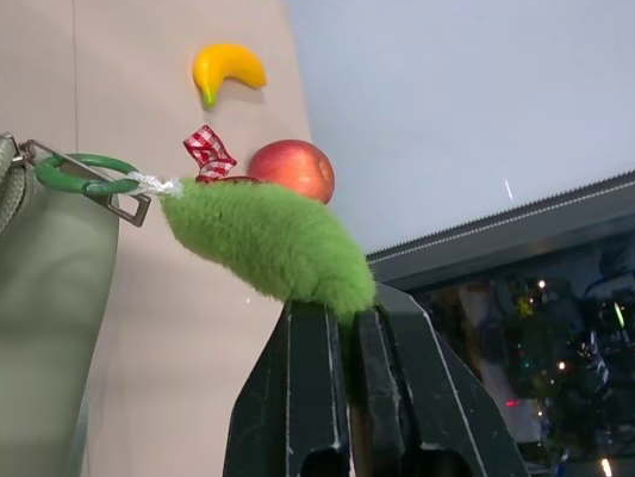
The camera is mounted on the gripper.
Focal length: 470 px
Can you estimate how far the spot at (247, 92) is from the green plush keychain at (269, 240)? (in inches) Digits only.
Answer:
20
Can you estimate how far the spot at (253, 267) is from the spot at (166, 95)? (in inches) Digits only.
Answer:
15
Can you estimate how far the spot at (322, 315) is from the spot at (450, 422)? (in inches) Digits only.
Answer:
1
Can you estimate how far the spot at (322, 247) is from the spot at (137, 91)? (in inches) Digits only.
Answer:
14
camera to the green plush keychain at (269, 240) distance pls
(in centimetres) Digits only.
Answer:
9
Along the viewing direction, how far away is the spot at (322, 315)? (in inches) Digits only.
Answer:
3
